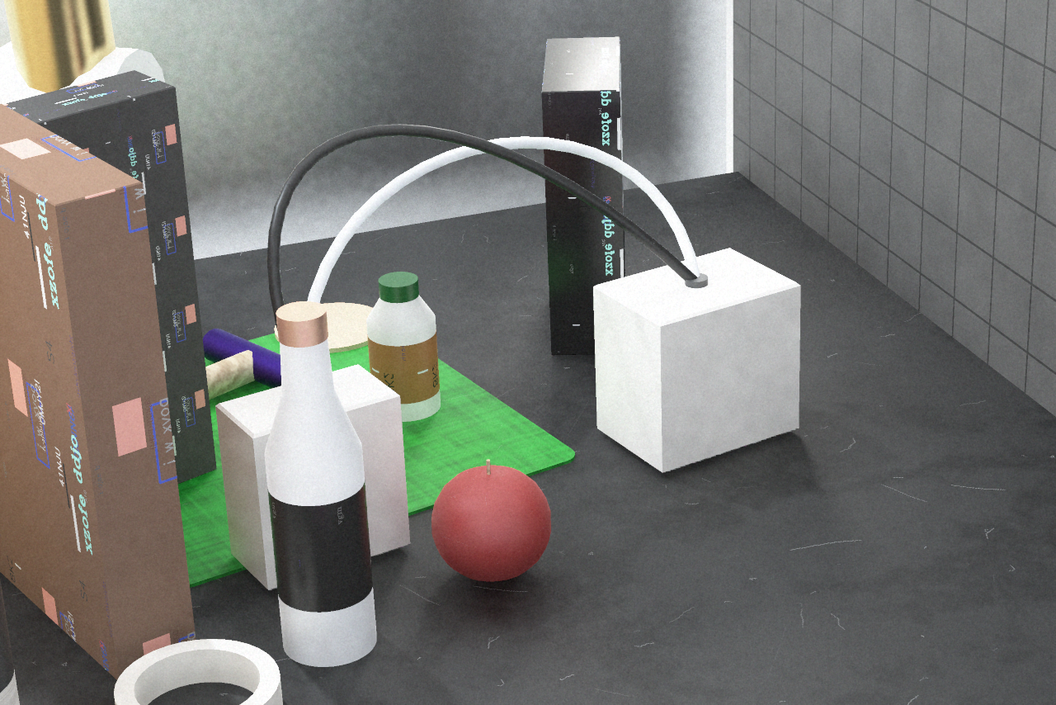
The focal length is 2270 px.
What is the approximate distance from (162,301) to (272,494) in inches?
10.13

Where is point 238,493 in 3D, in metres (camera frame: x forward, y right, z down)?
(1.506, -0.192, 0.093)

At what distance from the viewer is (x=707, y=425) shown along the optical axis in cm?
164.0

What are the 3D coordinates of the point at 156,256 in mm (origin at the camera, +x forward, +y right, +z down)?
(1576, -258, -67)

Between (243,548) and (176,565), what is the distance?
0.115 meters

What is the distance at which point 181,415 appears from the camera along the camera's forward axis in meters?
1.632

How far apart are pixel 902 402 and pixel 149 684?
2.105ft

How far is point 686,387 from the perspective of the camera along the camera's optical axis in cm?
161.7

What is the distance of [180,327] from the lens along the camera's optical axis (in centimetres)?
160.8

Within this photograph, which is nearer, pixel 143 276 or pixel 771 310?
pixel 143 276

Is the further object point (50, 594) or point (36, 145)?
point (50, 594)

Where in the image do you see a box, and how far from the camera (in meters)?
[85,404], 1.337 meters

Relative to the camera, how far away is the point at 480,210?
2207mm

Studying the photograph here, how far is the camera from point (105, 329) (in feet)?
4.359

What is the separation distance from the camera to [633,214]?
210.9 cm

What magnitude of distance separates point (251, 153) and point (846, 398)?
657 millimetres

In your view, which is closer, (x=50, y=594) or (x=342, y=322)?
(x=50, y=594)

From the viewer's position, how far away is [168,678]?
1.403 m
